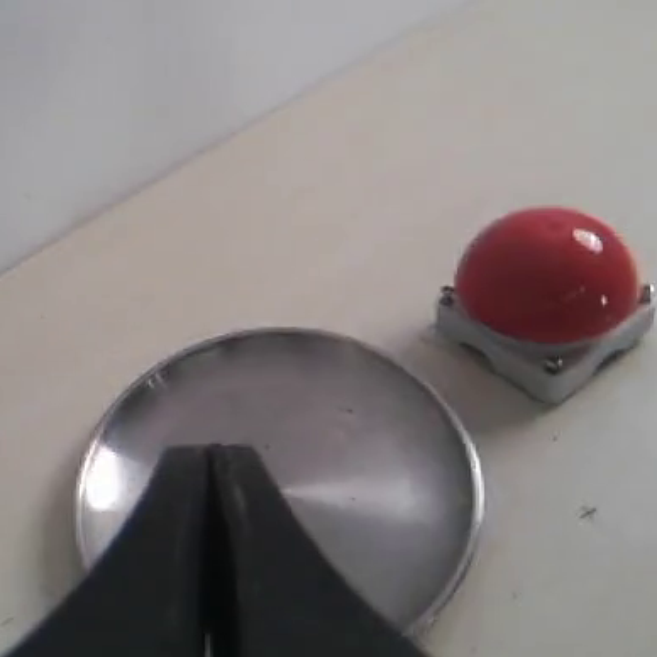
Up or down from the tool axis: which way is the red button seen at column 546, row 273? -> down
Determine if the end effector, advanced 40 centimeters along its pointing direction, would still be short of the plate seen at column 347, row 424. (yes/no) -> no
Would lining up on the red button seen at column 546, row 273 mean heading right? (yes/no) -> yes
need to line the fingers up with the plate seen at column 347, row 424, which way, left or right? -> right
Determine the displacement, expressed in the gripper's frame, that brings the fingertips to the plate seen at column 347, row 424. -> right 0.074 meters, then down 0.155 meters, then forward 0.291 meters
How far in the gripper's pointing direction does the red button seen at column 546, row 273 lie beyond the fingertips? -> around 0.291 meters
